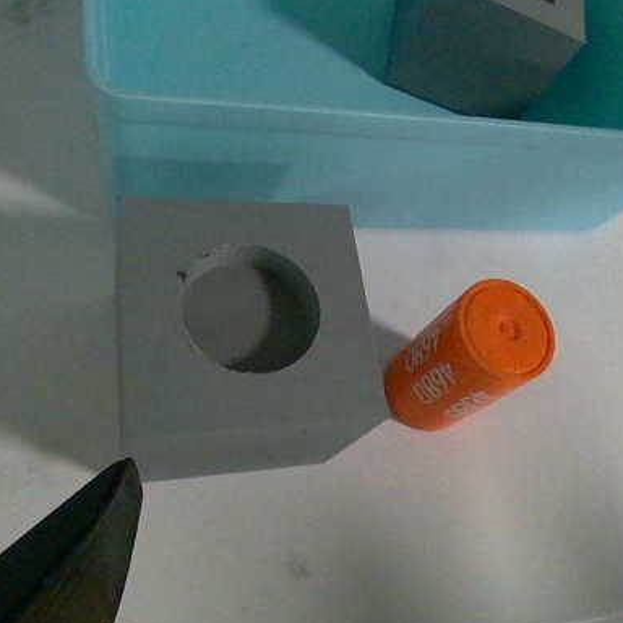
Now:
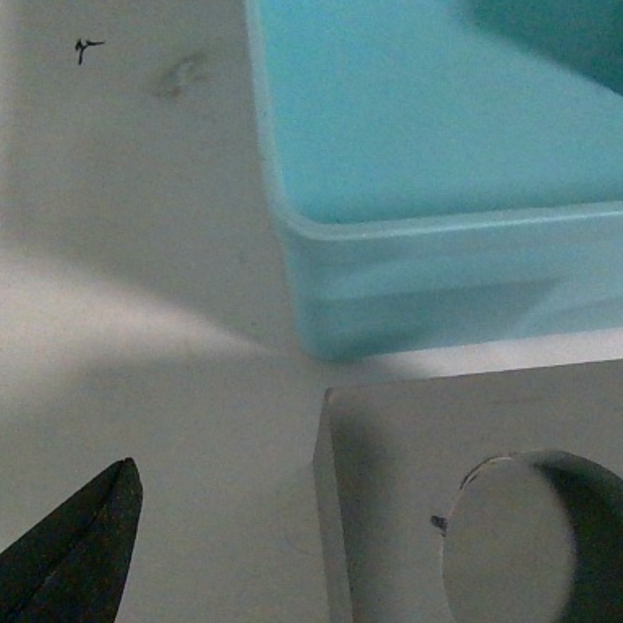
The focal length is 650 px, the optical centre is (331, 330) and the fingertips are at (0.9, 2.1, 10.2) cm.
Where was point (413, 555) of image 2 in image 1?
[162, 290]
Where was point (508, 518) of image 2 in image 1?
[231, 292]
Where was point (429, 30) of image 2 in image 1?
[234, 2]
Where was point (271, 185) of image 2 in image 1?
[88, 62]
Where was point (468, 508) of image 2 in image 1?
[206, 283]
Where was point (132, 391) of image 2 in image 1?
out of view
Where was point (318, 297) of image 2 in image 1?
[122, 154]
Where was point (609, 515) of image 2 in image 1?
[292, 294]
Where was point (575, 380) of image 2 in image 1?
[277, 210]
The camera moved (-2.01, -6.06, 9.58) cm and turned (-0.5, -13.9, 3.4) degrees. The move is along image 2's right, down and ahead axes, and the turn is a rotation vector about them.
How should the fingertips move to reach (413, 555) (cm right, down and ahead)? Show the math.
Match in image 1: (162, 290)
Lens distortion: small
Without the rotation = (162, 290) rotated by (0.5, 13.9, -3.4) degrees = (321, 291)
Disparity in y = 291 - 555 = -264 px
Pixels from centre = 291 - 330 = -39 px
Depth = (focal length * move down - pixels from centre * move ahead) / disparity = (650 * (-6.06) - (-39) * 9.58) / (-264) = (-3939 - (-373.62)) / (-264) = -3565.38 / (-264) = 13.5 cm
Right of the camera = (x - centre x) * depth / focal length = (413 - 331) * 13.5 / 650 = 1.7 cm
Down from the camera = (y - centre y) * depth / focal length = (555 - 330) * 13.5 / 650 = 4.7 cm
From the fingertips = (right, down, depth) - fingertips = (1.7, 4.7, 13.5) - (0.9, 2.1, 10.2) = (0.8, 2.6, 3.3) cm
Between the fingers? no
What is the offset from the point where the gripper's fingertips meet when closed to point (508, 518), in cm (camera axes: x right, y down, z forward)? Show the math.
Match in image 1: (231, 292)
Lens distortion: small
Without the rotation = (231, 292) rotated by (0.5, 13.9, -3.4) degrees = (387, 288)
Disparity in y = 288 - 518 = -230 px
Pixels from centre = 288 - 330 = -42 px
Depth = (focal length * move down - pixels from centre * move ahead) / disparity = (650 * (-6.06) - (-42) * 9.58) / (-230) = (-3939 - (-402.36)) / (-230) = -3536.64 / (-230) = 15.4 cm
Right of the camera = (x - centre x) * depth / focal length = (508 - 331) * 15.4 / 650 = 4.2 cm
Down from the camera = (y - centre y) * depth / focal length = (518 - 330) * 15.4 / 650 = 4.5 cm
From the fingertips = (right, down, depth) - fingertips = (4.2, 4.5, 15.4) - (0.9, 2.1, 10.2) = (3.3, 2.4, 5.2) cm
Between the fingers? no
